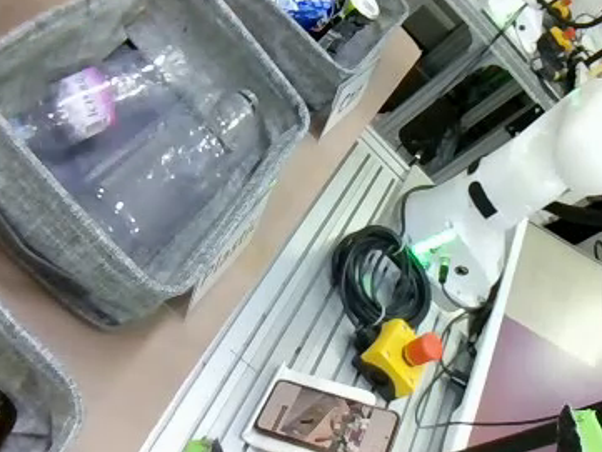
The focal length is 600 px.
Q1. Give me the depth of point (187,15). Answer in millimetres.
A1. 577 millimetres, roughly.

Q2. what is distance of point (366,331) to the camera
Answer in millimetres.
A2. Around 798 millimetres.

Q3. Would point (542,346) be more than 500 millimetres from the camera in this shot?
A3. yes

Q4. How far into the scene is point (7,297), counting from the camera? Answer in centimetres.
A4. It's about 41.6 centimetres away.

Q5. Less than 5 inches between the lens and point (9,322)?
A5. no

